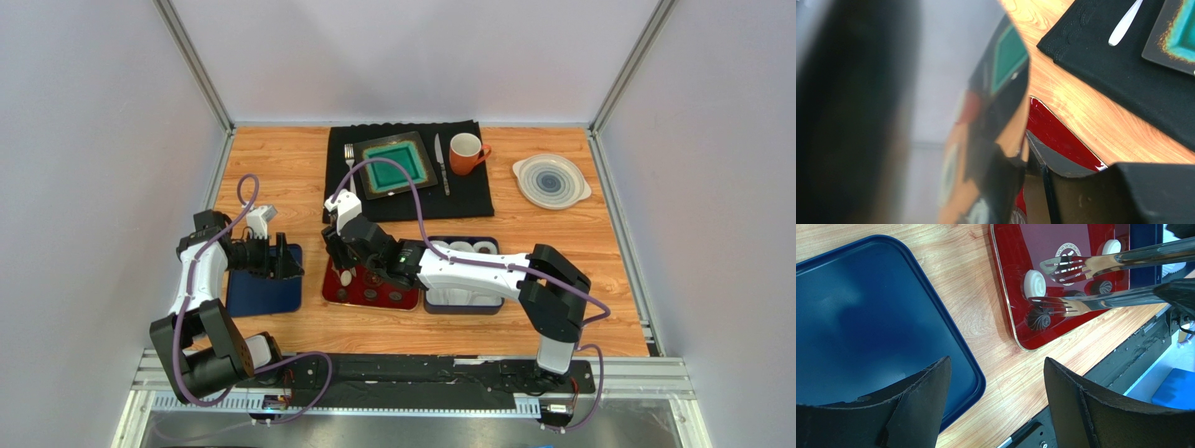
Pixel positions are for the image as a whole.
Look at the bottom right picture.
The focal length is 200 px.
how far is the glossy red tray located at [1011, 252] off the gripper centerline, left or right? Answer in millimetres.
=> right by 15 mm
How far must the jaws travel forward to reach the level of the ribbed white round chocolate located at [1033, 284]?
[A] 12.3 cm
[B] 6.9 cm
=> A
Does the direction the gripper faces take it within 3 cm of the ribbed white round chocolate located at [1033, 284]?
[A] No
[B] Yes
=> A
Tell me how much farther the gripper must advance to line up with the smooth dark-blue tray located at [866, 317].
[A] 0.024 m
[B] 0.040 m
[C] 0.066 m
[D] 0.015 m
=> B
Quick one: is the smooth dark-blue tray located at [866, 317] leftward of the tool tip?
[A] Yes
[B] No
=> A
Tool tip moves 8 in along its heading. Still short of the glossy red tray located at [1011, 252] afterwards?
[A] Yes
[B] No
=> B
